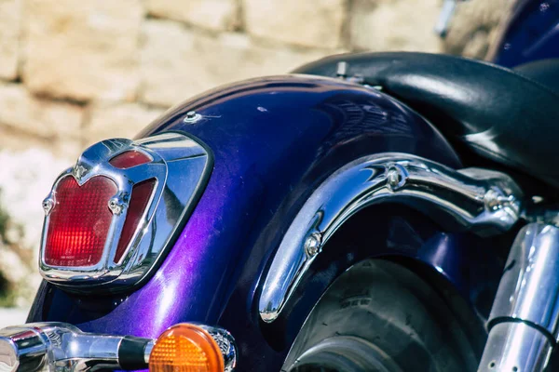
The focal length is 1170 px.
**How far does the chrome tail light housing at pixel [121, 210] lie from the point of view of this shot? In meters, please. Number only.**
1.18

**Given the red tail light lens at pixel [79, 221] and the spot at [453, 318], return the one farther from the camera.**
spot at [453, 318]

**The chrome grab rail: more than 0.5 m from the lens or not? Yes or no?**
Yes

